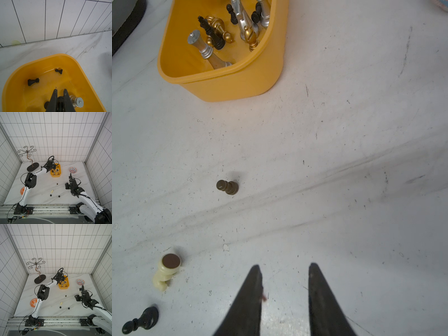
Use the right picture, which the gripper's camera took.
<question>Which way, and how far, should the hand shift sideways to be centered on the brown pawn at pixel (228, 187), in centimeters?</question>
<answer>6.6 cm to the left</answer>
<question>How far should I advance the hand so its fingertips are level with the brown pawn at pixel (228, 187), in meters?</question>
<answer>0.122 m</answer>
